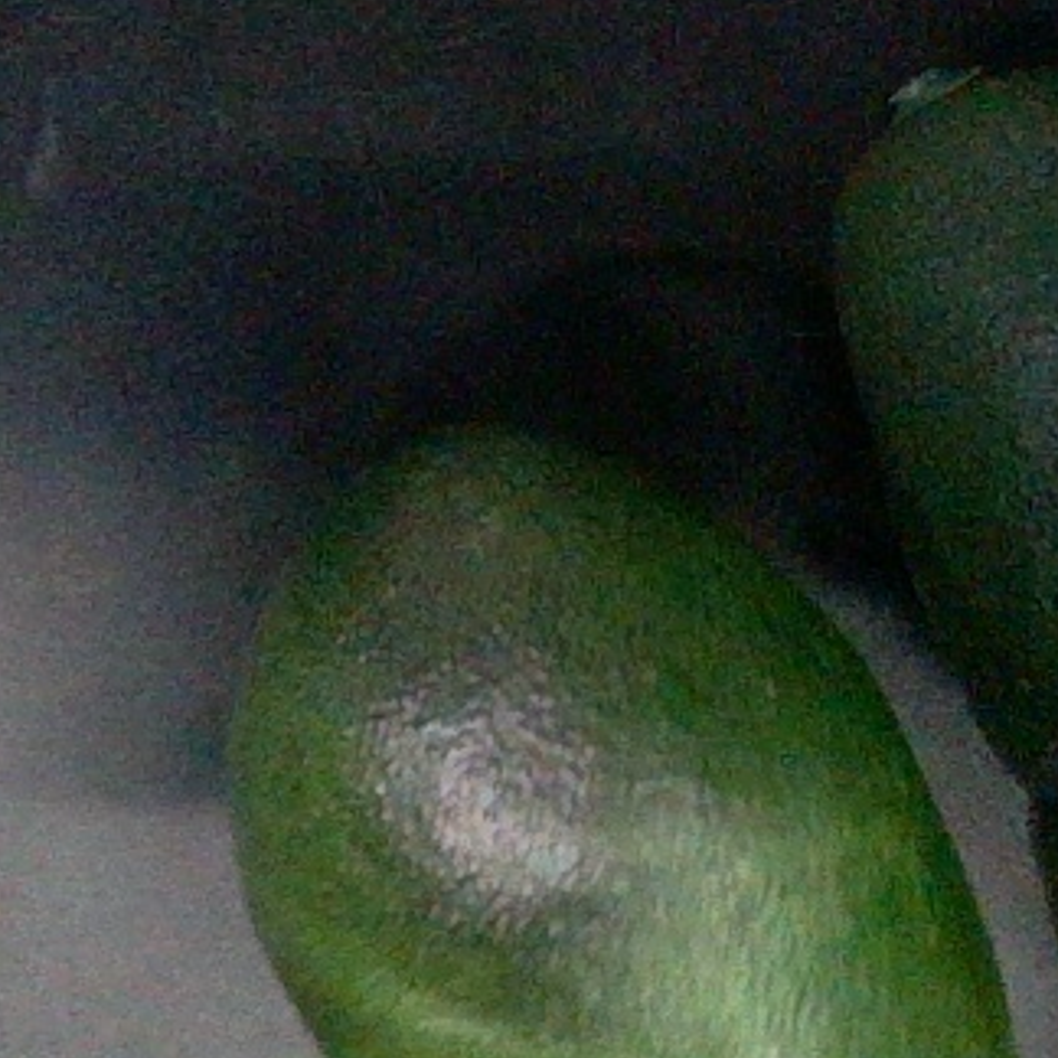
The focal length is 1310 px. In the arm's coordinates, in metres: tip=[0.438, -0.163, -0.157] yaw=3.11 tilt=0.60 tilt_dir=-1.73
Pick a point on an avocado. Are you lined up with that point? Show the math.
Avocado: pixel (618, 922)
Going straight down, the gripper lands at: (491, 773)
Error right in the picture ≈ 0.006 m
Error up in the picture ≈ -0.008 m
Picture right, in the arm's axes = (cos(yaw), sin(yaw)) = (cos(3.11), sin(3.11)) = (-1.000, 0.032)
Picture up, in the arm's axes = (-sin(yaw), cos(yaw)) = (-0.032, -1.000)
Move = error right × picture right + error up × picture up = 0.006 × (-1.000, 0.032) + (-0.008) × (-0.032, -1.000) = (-0.006, 0.008) m
Target = tip + move = (0.438, -0.163) + (-0.006, 0.008) = (0.432, -0.155) m
Length of the move = √((-0.006)² + 0.008²) = 0.010 m
Lined up (within 0.02 m)? 0.010 < 0.02, so yes
